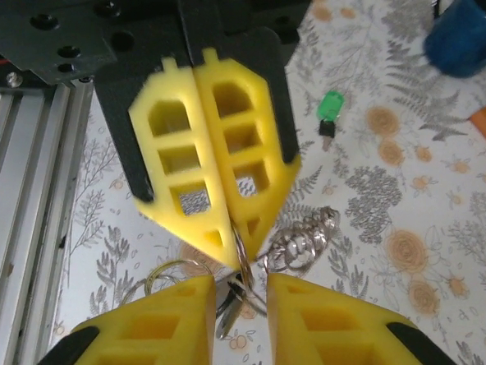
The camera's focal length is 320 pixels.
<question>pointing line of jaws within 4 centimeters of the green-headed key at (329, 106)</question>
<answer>no</answer>
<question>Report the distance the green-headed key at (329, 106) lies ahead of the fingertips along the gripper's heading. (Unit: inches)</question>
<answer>Around 11.1 inches to go.</answer>
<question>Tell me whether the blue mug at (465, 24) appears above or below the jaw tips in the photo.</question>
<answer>In the photo, the blue mug at (465, 24) is above the jaw tips.</answer>
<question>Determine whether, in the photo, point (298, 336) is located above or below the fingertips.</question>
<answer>In the photo, point (298, 336) is below the fingertips.</answer>
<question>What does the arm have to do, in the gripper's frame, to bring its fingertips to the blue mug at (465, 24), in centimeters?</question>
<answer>The hand-frame displacement from the fingertips to the blue mug at (465, 24) is 25.8 centimeters right, 6.7 centimeters up and 32.0 centimeters forward.</answer>
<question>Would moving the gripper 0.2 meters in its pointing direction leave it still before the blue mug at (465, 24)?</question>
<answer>yes</answer>
